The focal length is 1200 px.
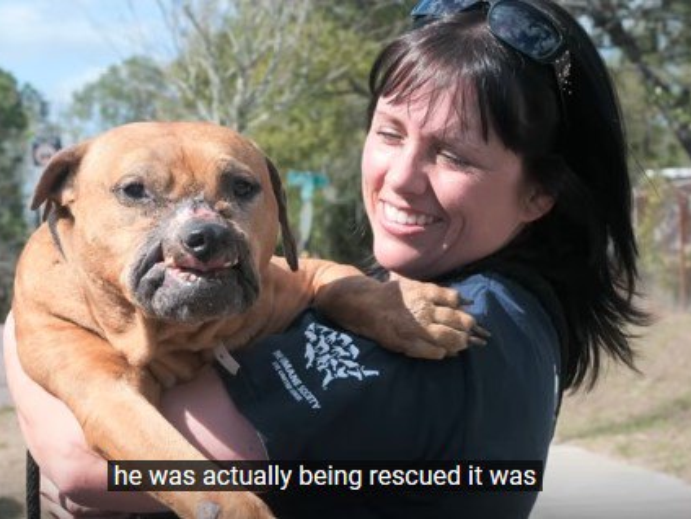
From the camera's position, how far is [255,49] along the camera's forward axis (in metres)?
13.3

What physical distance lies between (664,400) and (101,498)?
8967 millimetres

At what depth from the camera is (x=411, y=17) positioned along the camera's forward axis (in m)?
2.56

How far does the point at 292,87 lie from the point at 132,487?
541 inches

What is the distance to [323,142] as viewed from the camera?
64.8 ft

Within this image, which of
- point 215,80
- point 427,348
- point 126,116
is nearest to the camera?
point 427,348

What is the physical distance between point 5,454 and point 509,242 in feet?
28.9

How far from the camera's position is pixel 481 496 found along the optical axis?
77.1 inches

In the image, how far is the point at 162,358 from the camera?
1.98 m

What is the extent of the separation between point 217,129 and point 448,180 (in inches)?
16.8

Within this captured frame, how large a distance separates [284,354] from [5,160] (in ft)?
181

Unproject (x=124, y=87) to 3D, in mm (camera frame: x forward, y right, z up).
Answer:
(18387, -3380, 2632)

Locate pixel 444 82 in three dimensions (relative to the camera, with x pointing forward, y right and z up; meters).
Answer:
(2.20, 0.18, 0.32)

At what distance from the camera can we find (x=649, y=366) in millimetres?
11625

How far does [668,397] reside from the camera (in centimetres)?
1033

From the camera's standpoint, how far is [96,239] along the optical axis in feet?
6.54

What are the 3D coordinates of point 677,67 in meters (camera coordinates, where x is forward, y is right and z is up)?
(20.14, 5.52, 3.19)

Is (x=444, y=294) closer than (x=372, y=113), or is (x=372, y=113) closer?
(x=444, y=294)

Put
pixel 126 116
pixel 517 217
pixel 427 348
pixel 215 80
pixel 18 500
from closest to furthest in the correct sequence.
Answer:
pixel 427 348
pixel 517 217
pixel 18 500
pixel 215 80
pixel 126 116

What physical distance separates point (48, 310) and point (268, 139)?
1570 centimetres

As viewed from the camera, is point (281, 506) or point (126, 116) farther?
point (126, 116)

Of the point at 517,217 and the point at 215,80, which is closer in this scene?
the point at 517,217

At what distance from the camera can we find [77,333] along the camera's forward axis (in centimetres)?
204
